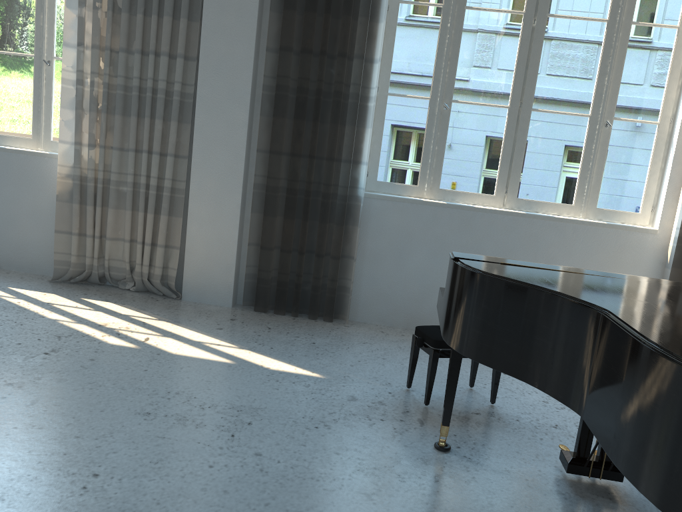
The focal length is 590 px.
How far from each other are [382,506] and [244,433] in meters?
0.67

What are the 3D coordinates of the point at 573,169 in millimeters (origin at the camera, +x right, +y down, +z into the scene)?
(1573, -640, 4003)

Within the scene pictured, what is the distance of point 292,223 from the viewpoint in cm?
406

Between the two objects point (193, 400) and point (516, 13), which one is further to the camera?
point (516, 13)

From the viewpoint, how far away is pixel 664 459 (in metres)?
1.16

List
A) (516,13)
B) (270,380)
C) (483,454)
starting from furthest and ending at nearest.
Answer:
(516,13) > (270,380) > (483,454)

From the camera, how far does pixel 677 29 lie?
3.79 metres

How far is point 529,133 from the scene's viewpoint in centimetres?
400

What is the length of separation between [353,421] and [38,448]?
1.24 meters

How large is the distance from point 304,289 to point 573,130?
2141mm

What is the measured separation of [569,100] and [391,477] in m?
2.90

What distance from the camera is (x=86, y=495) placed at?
1849 mm

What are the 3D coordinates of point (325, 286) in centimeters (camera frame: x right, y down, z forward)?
(-11, 16, 421)

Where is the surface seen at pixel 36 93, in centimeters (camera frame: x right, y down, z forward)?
(-226, -126, 437)

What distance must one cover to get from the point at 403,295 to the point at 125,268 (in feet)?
6.66

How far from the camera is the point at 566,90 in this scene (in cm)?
393

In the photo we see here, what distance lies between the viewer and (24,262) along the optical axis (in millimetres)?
4489

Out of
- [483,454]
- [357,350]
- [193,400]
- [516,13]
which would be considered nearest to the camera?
[483,454]

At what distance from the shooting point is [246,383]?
2.88 metres

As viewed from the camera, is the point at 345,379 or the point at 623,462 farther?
the point at 345,379

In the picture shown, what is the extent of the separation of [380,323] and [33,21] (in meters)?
3.33

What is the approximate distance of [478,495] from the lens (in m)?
2.13

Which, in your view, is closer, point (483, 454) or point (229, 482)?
point (229, 482)
